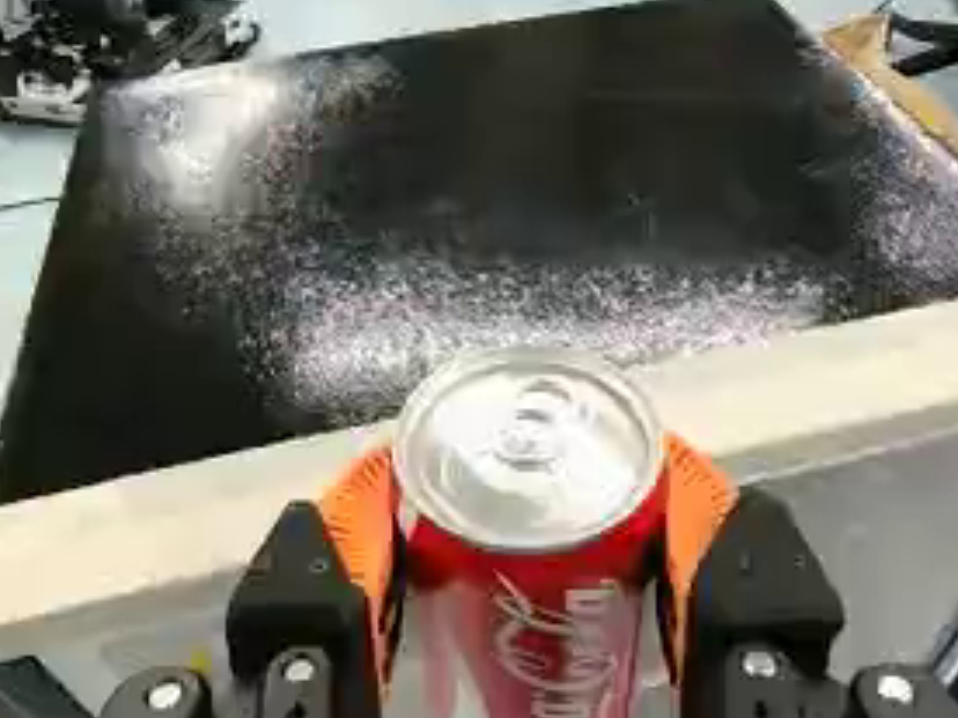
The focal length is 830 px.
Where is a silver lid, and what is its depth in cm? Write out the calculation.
Position in the image: (532, 449)
Opposite edges: (393, 450), (661, 450)
Size in the image = 661 - 393 = 268 px
Actual size ≈ 5.5 cm
Depth = focal length × actual size / size in the image = 830 × 5.5 / 268 = 17.0 cm
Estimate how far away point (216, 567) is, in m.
0.28
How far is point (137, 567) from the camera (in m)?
0.28
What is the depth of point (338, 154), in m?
0.47
